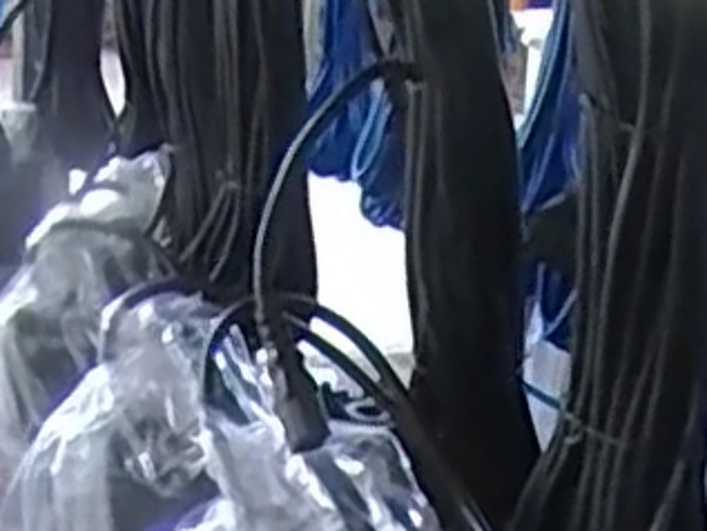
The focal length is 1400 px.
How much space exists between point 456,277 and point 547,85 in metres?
0.108

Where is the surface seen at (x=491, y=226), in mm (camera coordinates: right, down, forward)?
(67, -19, 693)

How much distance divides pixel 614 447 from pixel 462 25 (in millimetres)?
201

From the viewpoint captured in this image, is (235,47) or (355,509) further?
(235,47)

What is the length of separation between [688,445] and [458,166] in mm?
175

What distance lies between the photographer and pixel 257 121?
907 mm

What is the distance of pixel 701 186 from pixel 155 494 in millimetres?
325

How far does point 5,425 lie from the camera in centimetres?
88.1

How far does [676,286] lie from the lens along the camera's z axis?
0.560 m

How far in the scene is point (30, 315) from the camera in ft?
2.890

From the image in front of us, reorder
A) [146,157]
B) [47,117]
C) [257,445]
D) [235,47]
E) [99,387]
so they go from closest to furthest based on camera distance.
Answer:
1. [257,445]
2. [99,387]
3. [235,47]
4. [146,157]
5. [47,117]

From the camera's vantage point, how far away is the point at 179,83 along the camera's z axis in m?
1.000

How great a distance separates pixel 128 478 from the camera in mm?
721

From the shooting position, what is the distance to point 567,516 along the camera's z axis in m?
0.608

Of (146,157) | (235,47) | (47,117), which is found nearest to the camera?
(235,47)

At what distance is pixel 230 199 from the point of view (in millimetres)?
923

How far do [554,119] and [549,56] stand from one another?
35mm

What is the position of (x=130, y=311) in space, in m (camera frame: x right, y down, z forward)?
(-0.123, 0.025, 0.769)

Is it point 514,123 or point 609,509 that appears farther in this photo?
point 514,123

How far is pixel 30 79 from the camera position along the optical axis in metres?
1.198

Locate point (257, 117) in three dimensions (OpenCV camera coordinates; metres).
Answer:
(-0.062, -0.097, 0.907)

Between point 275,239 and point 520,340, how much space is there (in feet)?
0.725
